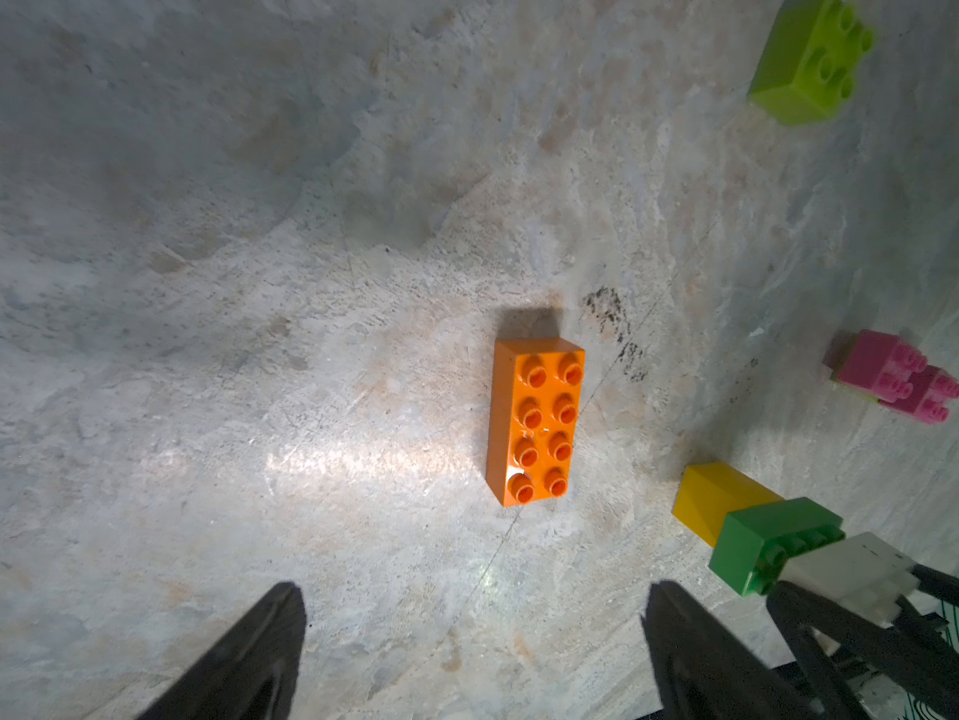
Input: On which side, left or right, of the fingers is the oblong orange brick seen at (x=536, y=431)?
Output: Right
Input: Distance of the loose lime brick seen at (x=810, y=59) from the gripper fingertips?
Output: 221 millimeters
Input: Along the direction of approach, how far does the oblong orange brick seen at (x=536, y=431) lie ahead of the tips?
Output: 70 millimeters
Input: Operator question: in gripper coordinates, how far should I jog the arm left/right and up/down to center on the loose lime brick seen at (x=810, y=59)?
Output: 132 millimeters right; 118 millimeters up
